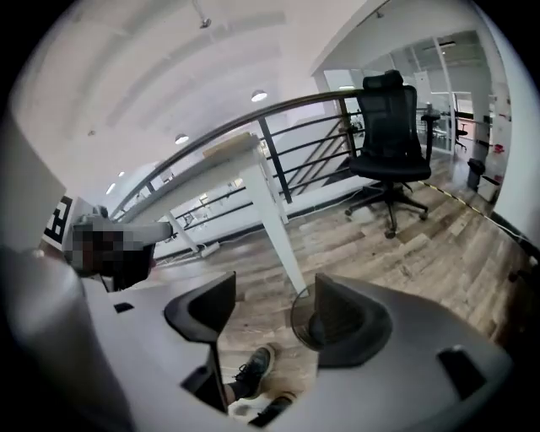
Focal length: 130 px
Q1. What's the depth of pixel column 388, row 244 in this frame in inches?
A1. 26.2 in

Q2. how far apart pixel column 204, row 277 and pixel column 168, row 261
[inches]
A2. 37.2 in

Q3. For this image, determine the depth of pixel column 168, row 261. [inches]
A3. 53.8 in

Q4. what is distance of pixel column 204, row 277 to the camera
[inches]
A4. 37.4 in

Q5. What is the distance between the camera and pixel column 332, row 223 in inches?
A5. 40.7 in

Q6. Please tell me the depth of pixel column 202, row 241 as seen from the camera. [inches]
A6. 53.7 in

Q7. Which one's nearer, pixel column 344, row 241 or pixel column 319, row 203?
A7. pixel column 344, row 241

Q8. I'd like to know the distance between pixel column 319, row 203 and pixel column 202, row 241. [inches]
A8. 54.0 in

